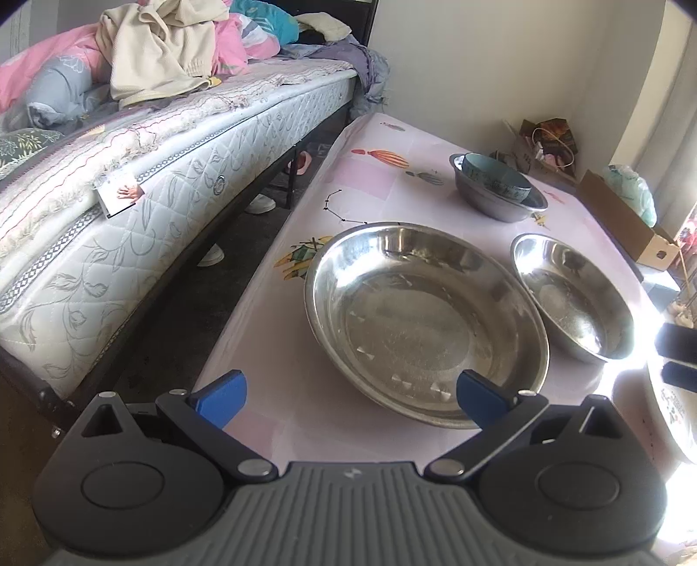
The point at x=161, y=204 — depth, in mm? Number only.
439
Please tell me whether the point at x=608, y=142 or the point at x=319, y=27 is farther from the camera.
point at x=319, y=27
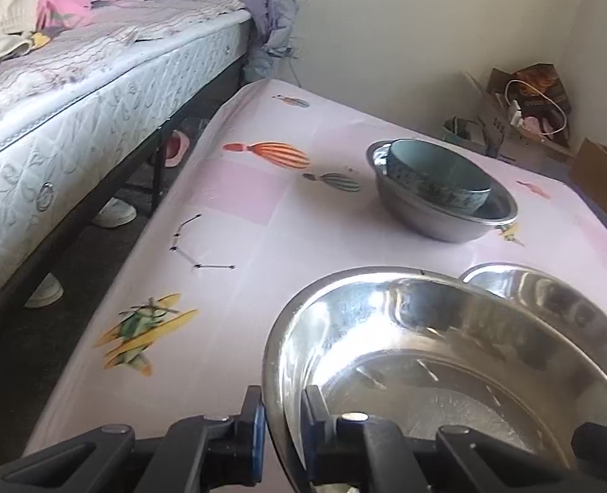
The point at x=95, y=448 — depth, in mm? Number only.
78
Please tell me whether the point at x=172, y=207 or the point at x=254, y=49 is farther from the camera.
point at x=254, y=49
